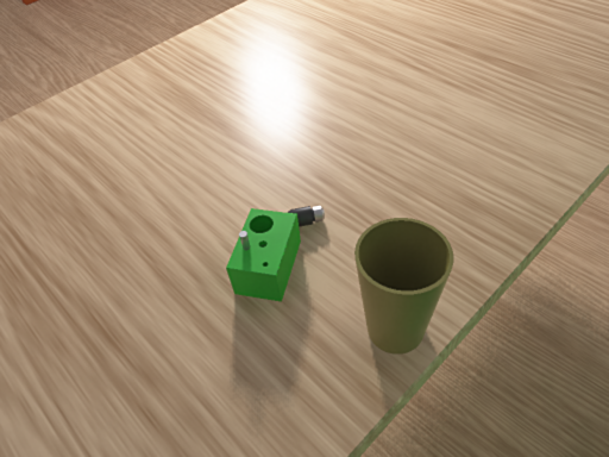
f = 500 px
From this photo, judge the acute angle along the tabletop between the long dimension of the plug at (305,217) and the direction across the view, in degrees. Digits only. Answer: 10
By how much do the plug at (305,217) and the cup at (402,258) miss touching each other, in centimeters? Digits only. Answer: 12
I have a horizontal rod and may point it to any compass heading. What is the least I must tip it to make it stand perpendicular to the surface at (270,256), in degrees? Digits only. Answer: 89
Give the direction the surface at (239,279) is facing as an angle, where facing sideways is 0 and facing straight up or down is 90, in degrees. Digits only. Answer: 0
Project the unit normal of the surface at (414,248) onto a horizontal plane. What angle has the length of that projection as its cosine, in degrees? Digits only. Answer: 6
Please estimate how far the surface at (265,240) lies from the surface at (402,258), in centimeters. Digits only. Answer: 14
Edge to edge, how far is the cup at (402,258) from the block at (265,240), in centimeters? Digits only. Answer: 8
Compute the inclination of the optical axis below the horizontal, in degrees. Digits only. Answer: 49
